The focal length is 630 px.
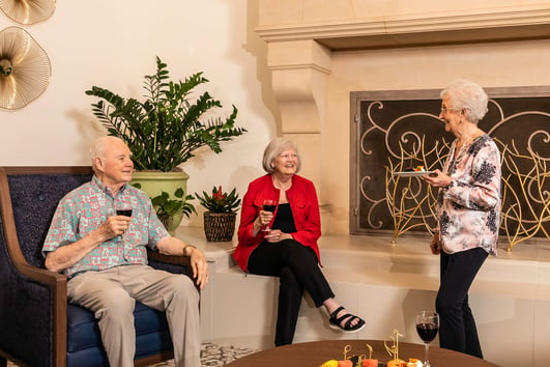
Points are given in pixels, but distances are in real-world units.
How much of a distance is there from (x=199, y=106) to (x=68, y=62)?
1.04 meters

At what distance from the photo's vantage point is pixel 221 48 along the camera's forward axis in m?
4.69

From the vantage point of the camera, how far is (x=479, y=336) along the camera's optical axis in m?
2.89

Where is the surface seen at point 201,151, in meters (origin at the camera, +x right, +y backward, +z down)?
(-0.54, -4.76, -0.23)

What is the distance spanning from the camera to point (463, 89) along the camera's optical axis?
8.69ft

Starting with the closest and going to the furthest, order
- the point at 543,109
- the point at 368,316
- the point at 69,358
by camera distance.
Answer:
the point at 69,358
the point at 368,316
the point at 543,109

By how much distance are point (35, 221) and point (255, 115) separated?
2.11 meters

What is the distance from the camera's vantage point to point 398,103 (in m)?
4.22

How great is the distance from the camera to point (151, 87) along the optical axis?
457cm

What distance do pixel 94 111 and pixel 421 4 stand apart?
7.32 ft

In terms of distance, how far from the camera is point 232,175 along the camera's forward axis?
469 centimetres

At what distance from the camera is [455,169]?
2676 millimetres

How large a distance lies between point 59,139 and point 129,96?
2.43 ft

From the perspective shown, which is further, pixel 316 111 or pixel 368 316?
pixel 316 111

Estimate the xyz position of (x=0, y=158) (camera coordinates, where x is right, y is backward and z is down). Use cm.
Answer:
(-168, -400, -15)

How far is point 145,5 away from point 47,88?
1.09m

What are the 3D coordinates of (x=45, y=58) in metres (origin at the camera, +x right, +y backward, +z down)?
(-1.50, -4.25, -0.81)

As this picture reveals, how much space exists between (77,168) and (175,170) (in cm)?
113

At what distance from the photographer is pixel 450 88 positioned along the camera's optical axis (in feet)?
8.90

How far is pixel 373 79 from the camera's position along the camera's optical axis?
4274mm

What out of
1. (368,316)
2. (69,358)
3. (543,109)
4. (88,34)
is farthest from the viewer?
(88,34)

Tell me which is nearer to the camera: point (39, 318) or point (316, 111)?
point (39, 318)

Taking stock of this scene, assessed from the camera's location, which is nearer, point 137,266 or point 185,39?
point 137,266
